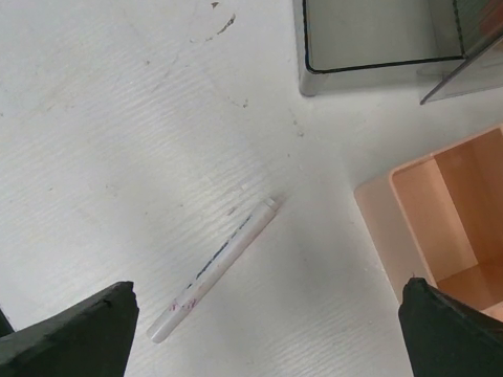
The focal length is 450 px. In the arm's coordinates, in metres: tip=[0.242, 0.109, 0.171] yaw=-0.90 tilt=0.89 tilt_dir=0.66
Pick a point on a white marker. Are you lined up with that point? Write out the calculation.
White marker: pixel (263, 213)
Spot straight below the gripper: (266, 267)
Offset right in the picture ~ -0.002 m
Offset up in the picture ~ 0.037 m
Picture right, in the arm's axes = (cos(yaw), sin(yaw)) = (cos(-0.90), sin(-0.90)) = (0.622, -0.783)
Picture up, in the arm's axes = (-sin(yaw), cos(yaw)) = (0.783, 0.622)
Move = offset right * picture right + offset up * picture up = -0.002 * (0.622, -0.783) + 0.037 * (0.783, 0.622) = (0.028, 0.025) m
Target = tip + move = (0.242, 0.109) + (0.028, 0.025) = (0.270, 0.134) m
Length of the move = sqrt(0.028**2 + 0.025**2) = 0.038 m
Lined up (within 0.02 m)? 0.038 >= 0.02, so no
